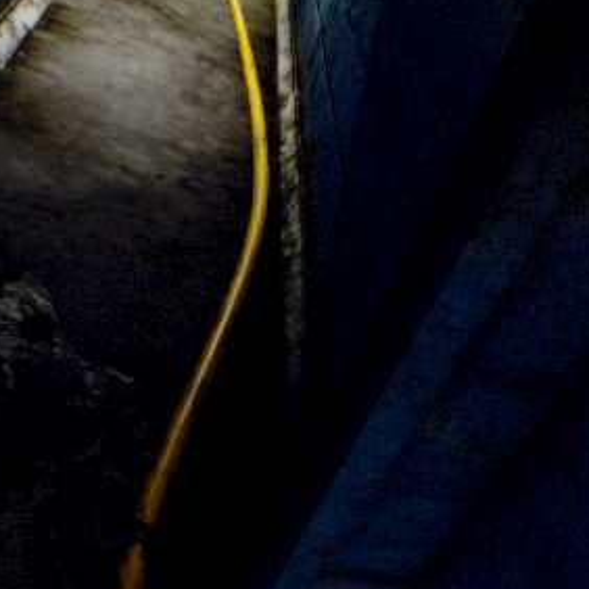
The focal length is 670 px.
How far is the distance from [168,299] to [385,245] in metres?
1.15

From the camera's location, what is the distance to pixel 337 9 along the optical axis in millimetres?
4124

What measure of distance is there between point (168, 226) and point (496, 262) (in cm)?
269

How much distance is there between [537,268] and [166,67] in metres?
4.35

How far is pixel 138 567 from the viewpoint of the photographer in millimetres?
1866

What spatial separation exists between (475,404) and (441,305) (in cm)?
25

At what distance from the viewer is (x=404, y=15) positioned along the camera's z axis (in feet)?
8.76

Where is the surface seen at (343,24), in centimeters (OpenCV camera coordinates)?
(29, -136, 383)

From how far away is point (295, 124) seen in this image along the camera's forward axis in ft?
14.9

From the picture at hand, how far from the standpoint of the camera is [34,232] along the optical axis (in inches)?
120

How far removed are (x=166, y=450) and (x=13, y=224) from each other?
4.41 feet

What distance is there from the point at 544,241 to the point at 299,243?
8.44 ft

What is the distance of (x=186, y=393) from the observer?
98.0 inches

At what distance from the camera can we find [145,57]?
490cm

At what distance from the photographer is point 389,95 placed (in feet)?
8.53

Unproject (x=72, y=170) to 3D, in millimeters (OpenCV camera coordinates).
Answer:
(-1042, -546, 3529)

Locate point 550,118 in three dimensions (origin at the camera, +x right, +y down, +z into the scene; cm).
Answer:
(29, -19, 77)

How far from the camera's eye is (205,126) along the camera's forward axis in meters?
4.41
